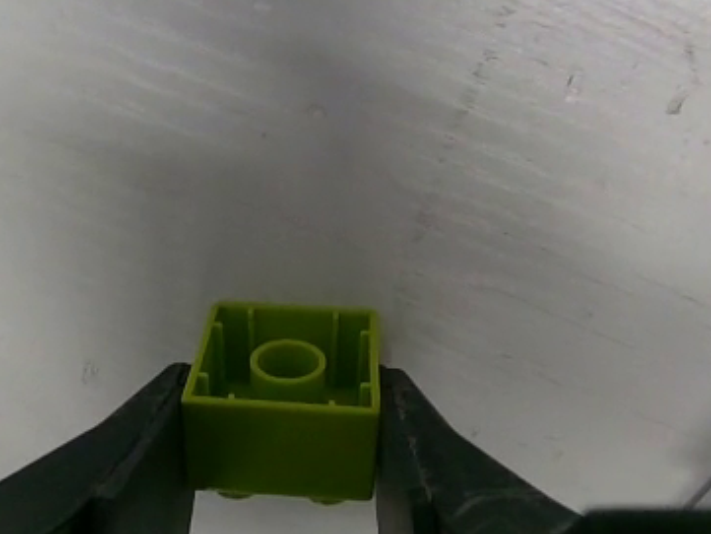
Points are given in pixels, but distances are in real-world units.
Between the spot at (306,416) and the spot at (154,109), the distance is 2 inches.
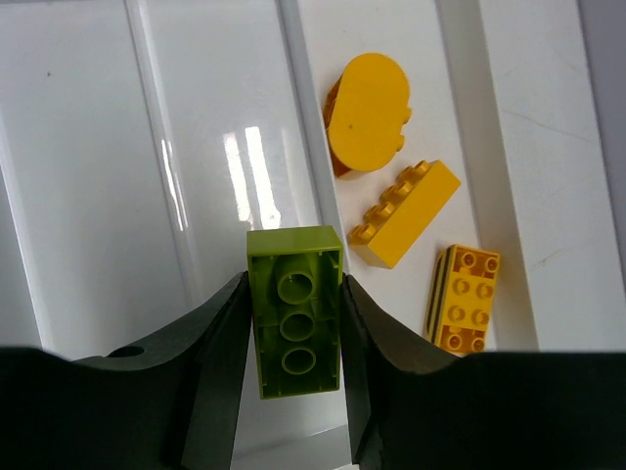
Between the spot at (489,192) and the spot at (492,23), the distance is 5 inches.
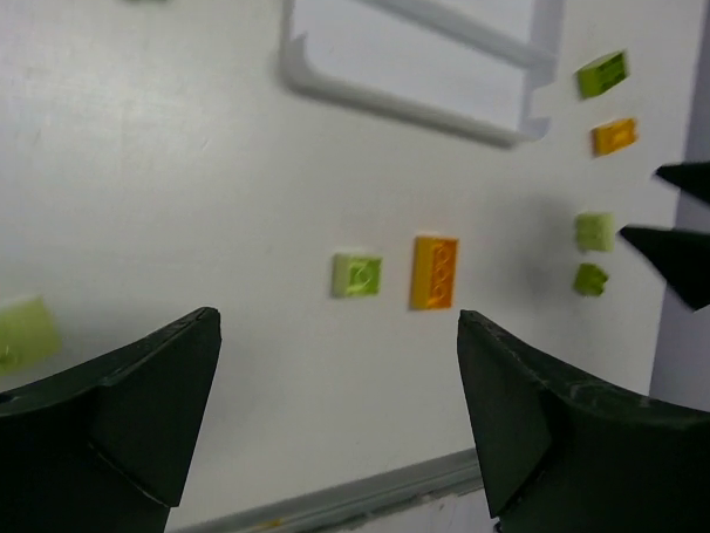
Between the spot at (477,179) and the spot at (84,74), the distance is 13 inches.
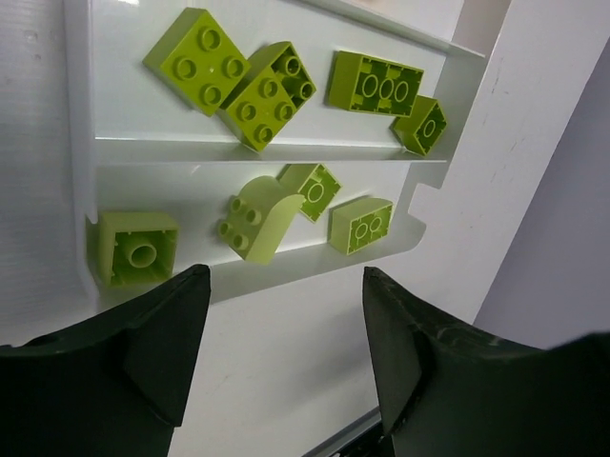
Between the spot at (322,177) and the spot at (420,250), the distance is 9 inches.
